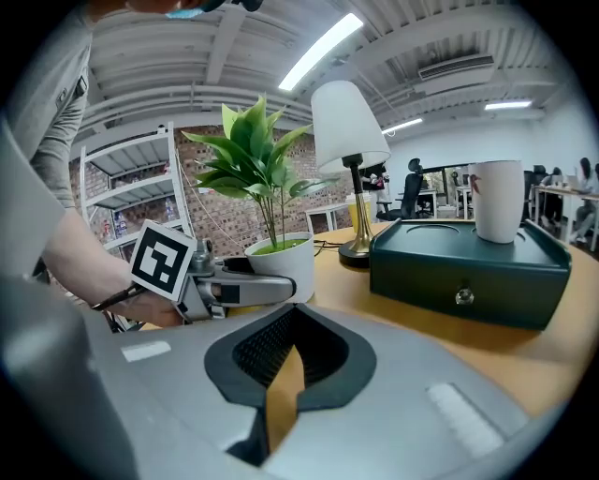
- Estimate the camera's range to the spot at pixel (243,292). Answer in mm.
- 141 mm
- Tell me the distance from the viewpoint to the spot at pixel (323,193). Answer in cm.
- 303.6 cm
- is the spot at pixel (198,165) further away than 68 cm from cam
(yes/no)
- yes
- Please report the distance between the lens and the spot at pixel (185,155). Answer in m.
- 1.540 m
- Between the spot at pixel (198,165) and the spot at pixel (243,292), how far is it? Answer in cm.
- 222.6 cm
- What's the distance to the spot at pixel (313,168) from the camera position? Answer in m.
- 2.847 m
